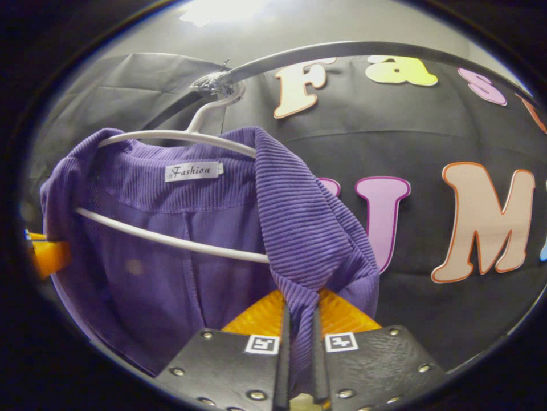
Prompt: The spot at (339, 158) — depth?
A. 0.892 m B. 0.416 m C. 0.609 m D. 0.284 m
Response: B

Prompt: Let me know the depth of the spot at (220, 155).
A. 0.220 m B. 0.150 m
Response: B

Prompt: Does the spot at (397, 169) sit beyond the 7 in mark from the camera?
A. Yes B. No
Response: A

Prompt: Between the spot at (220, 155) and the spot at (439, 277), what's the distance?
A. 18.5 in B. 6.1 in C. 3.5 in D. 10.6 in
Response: A

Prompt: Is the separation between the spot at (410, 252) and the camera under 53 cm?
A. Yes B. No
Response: A

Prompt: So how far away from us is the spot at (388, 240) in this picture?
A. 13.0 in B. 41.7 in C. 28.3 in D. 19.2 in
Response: A

